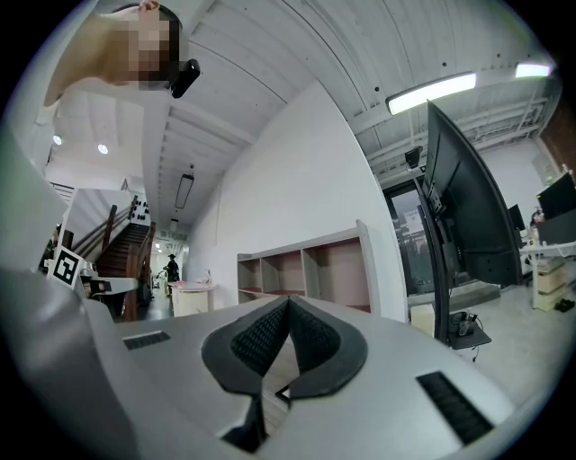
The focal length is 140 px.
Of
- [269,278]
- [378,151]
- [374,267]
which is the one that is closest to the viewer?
[374,267]

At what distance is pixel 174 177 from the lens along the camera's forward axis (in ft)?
6.667

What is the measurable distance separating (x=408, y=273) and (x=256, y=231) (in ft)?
9.883

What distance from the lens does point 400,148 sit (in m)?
1.605

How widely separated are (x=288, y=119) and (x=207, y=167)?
5.540 ft

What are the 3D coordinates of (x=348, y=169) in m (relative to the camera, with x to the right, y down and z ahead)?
(0.297, -0.305, 0.631)

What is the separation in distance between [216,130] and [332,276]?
6.932 feet

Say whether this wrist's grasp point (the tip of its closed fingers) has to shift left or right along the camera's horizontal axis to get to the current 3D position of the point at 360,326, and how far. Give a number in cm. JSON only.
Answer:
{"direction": "right", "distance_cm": 4.6}

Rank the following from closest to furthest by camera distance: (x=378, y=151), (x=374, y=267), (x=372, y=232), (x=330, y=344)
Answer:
1. (x=330, y=344)
2. (x=374, y=267)
3. (x=372, y=232)
4. (x=378, y=151)

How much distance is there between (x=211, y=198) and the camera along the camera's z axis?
8.160 feet

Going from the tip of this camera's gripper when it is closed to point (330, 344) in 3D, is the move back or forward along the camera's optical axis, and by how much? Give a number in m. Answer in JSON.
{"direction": "back", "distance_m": 0.045}

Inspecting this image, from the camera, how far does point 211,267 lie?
1830 millimetres

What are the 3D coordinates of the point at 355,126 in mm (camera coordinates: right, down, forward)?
(826, -1320, 1399)

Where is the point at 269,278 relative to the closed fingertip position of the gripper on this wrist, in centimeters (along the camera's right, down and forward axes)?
(-11.8, 24.5, 66.6)

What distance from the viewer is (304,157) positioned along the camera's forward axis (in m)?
0.862

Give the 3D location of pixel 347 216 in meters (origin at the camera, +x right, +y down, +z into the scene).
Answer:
(0.265, -0.055, 0.601)

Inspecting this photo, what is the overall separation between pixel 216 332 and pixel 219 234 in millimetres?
1949

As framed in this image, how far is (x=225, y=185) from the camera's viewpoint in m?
1.958

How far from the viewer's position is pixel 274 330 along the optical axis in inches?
3.42

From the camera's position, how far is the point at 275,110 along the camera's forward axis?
1.292 meters

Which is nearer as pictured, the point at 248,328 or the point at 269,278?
the point at 248,328

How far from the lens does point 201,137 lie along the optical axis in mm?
1468

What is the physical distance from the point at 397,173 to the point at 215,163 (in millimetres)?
3410

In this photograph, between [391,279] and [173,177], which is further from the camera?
[173,177]

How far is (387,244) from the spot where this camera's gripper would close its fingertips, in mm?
526

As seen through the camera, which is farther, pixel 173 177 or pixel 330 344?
pixel 173 177

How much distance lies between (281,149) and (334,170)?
626 mm
